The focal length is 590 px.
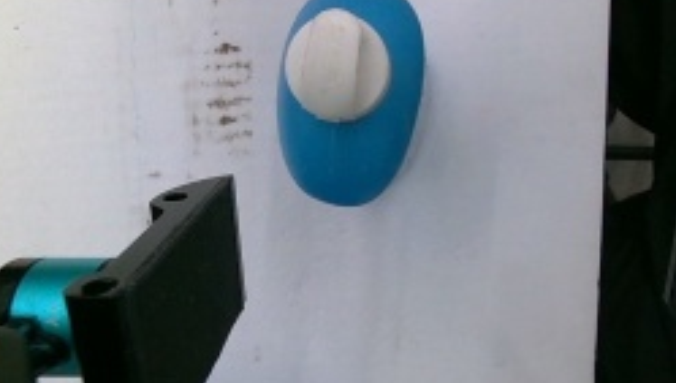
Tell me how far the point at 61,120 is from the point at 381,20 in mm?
288

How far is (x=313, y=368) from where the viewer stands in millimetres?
397

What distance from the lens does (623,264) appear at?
424mm

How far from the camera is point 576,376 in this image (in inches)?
14.47

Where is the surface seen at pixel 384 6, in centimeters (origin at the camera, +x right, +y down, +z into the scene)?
(1.7, -6.4, 20.5)

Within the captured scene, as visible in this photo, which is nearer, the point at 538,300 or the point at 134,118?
the point at 538,300

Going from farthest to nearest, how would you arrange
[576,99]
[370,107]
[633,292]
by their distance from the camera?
[633,292] > [576,99] > [370,107]

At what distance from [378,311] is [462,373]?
6.9cm

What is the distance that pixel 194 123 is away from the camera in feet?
1.301

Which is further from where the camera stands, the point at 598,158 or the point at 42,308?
the point at 598,158

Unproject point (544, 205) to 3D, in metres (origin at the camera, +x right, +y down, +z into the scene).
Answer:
(0.132, 0.009, 0.363)

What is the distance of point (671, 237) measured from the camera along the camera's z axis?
390mm

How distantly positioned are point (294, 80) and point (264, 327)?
0.246 meters

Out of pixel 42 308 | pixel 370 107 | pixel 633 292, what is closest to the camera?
pixel 42 308

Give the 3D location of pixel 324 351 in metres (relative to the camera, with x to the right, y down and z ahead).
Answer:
(-0.008, 0.107, 0.394)

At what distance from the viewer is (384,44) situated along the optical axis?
18.7 cm

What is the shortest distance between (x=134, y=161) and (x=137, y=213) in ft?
0.112

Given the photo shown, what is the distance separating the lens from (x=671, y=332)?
39.6 centimetres

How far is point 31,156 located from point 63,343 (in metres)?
0.382

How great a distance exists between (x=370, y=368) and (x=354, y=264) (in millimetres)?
70

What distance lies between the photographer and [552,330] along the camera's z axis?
1.207 ft

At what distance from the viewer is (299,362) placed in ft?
1.305
